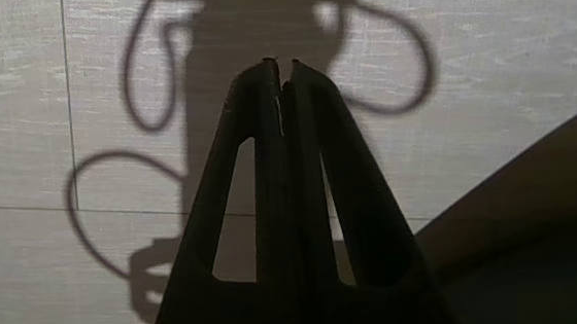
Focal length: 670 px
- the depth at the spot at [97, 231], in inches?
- 19.6 in
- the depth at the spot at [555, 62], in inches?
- 18.2 in
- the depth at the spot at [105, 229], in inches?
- 19.5 in
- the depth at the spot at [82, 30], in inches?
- 16.7 in
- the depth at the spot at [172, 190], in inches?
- 19.1 in
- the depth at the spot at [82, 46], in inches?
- 16.9 in
